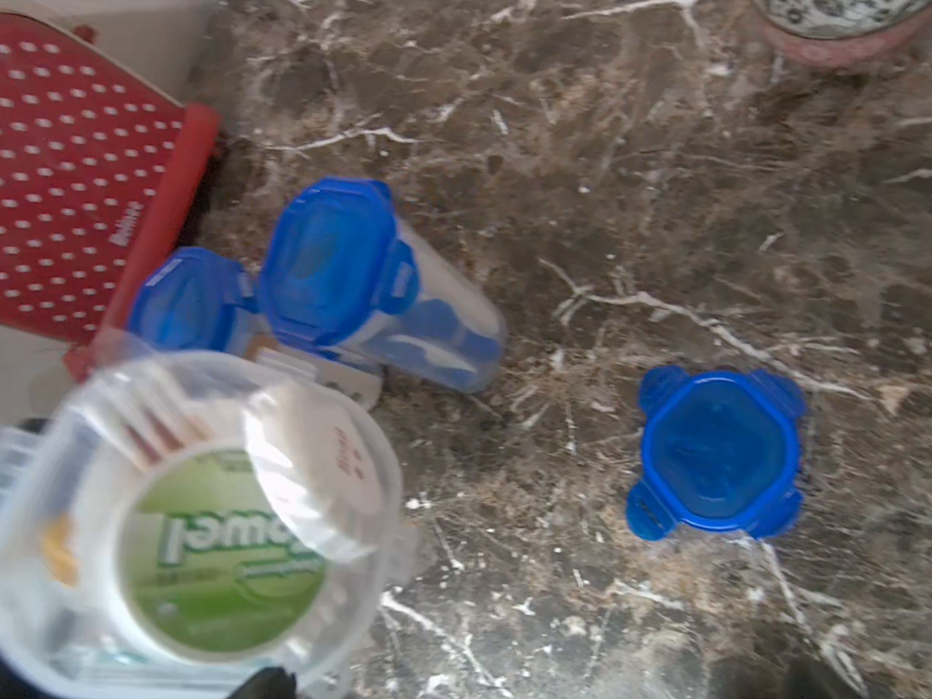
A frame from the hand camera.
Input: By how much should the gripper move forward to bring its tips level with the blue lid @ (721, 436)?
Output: approximately 19.3 centimeters
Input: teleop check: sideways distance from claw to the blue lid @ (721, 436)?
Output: right 10.3 centimeters
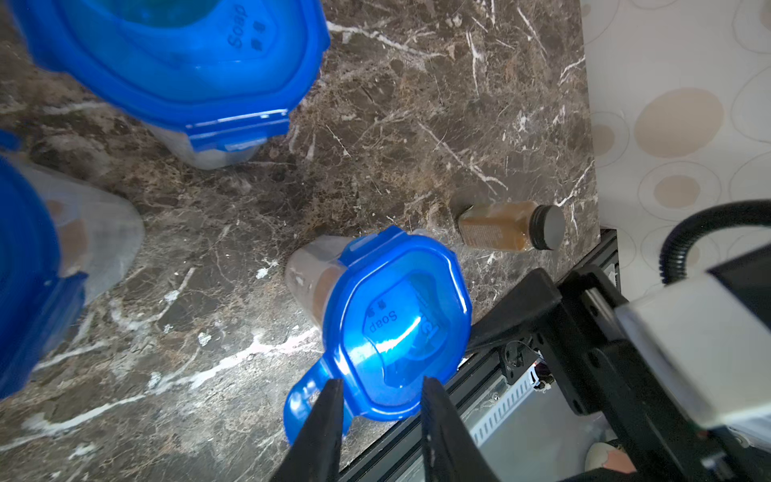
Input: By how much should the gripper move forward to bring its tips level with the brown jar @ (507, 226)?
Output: approximately 20.0 centimeters
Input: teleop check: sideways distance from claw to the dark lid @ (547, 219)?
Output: right 16.0 centimeters
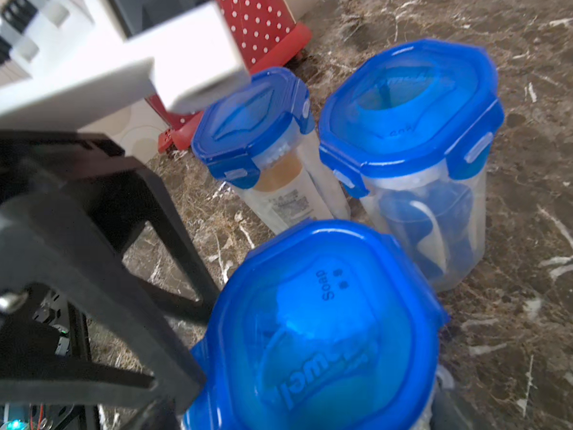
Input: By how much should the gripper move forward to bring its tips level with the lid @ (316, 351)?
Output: approximately 1.8 centimeters
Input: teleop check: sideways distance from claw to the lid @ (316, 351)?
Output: right 0.4 centimeters
